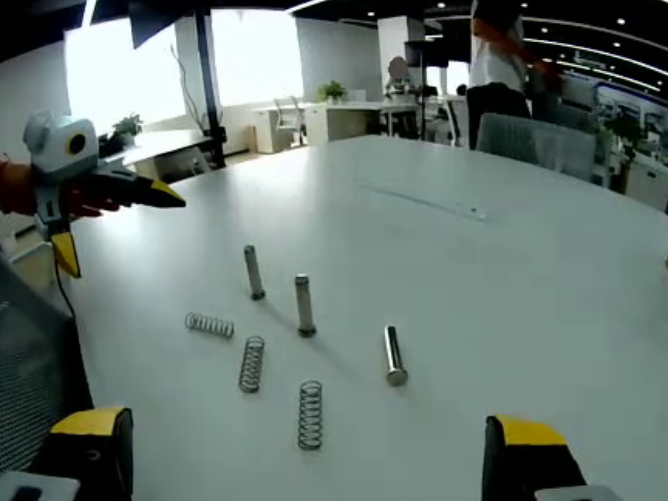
Prompt: Ranking point 249,121 and point 535,189 by distance from the camera, which comes out farther? Reply in plain English.
Response: Point 249,121.

Prompt: So how far away from us is point 212,101 in this picture in millimeters? No need to be exact. Reply in plain English.
Response: About 986 mm from the camera.

Prompt: Looking at this photo, is point 512,293 or point 67,251 farther from where the picture was taken? Reply in plain English.
Response: Point 512,293 is further.

Prompt: So how far away from us is point 441,82 in this picture in millimeters? No need to be exact. Reply in plain English.
Response: Approximately 4892 mm.

Prompt: Quick one: depth of point 121,84 in millimeters? No need to be exact. Reply in plain English.
Response: Approximately 3120 mm.

Prompt: What is the distance between point 121,84 and point 212,101, measured point to point in millimeters? No need to be exact. Reply in plain English.
Response: Approximately 3484 mm.

